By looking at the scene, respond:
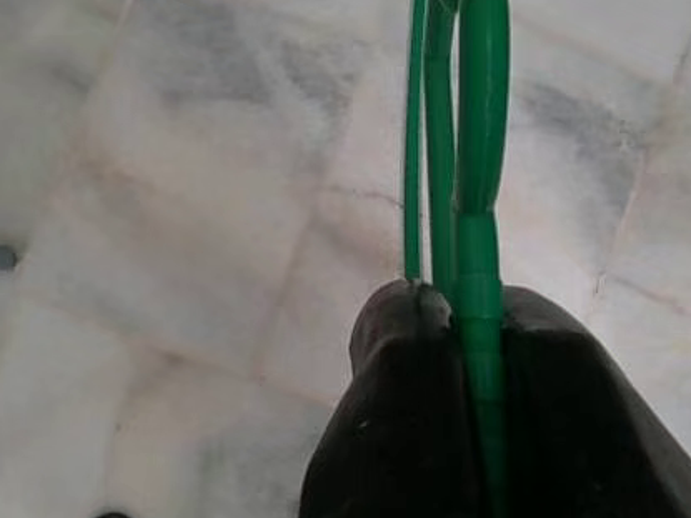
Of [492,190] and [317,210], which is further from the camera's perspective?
[317,210]

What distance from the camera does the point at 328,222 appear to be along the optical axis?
64.6cm

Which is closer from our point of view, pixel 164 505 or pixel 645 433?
pixel 645 433

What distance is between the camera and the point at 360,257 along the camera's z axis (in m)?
0.638

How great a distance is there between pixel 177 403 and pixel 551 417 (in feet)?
2.012

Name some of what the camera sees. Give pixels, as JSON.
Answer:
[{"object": "green hanger", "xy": [462, 80]}]

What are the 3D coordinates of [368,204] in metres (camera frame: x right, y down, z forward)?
(0.022, -0.052, 0.644)

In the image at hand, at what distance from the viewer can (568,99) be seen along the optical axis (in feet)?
2.105

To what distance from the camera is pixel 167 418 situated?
63.5 centimetres

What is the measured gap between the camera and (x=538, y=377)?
6.7 centimetres

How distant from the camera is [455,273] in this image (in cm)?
7.5

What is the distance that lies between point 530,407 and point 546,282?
0.579 metres

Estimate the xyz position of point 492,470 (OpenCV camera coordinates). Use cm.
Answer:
(1.4, 2.1, 6.5)

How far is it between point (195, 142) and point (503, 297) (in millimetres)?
629

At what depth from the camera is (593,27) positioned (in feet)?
2.129

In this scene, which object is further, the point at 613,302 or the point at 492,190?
the point at 613,302

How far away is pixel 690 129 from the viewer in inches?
24.74

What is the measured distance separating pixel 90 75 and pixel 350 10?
276 mm
